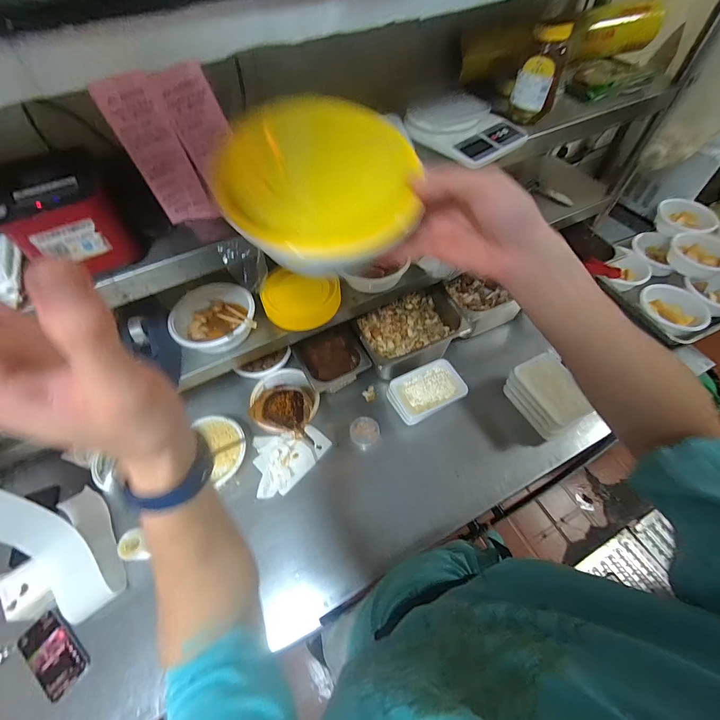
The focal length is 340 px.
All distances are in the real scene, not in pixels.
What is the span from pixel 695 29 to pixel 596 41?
0.198m

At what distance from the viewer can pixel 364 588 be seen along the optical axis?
714 millimetres

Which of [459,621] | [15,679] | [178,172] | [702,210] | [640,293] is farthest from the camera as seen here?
[702,210]

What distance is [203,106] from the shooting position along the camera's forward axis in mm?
370

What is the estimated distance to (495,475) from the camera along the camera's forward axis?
2.519 ft

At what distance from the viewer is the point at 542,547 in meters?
1.374

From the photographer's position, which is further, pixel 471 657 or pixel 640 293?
pixel 640 293

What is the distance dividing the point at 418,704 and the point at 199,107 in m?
0.575

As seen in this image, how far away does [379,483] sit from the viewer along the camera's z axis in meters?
0.801

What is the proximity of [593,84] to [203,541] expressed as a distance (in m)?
1.029

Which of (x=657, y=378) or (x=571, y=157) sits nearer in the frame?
(x=657, y=378)

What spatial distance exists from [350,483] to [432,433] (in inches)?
9.17

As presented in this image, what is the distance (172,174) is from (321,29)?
0.235 meters

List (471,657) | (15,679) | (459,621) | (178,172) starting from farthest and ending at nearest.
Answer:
(15,679), (178,172), (459,621), (471,657)

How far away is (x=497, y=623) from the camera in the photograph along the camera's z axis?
0.986 ft

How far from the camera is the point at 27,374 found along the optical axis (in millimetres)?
136

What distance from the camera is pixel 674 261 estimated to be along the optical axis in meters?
1.062

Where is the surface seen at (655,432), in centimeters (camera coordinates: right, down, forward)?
(28.6, 7.1, 32.6)

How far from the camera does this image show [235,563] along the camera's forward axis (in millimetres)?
293

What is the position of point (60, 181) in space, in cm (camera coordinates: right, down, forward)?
(-37.9, -22.6, 42.5)

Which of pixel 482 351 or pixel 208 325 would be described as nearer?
pixel 208 325

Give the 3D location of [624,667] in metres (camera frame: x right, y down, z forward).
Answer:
(0.166, 0.193, 0.211)

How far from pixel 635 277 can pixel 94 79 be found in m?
1.361
